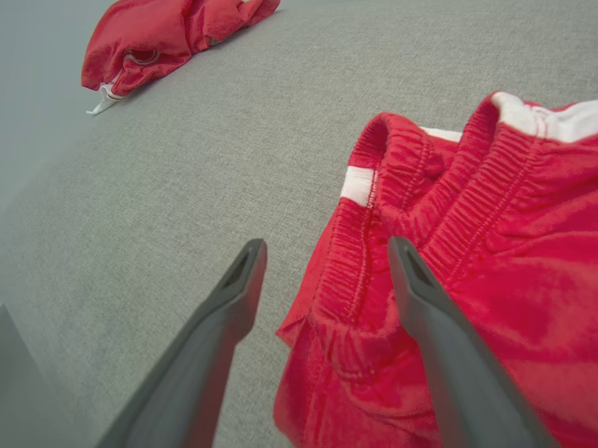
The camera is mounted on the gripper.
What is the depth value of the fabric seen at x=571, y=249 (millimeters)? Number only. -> 95
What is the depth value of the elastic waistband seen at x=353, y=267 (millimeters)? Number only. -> 119
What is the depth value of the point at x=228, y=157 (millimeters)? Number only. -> 241
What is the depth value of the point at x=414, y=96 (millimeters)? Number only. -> 201
